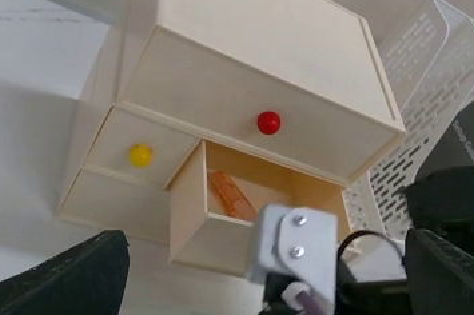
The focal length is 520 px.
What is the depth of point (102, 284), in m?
0.132
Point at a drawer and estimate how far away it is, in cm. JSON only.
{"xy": [126, 130], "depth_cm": 41.0}
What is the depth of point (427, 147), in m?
0.700
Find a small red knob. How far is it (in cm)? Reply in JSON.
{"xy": [269, 119], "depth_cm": 41.0}
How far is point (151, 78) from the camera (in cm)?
37.2
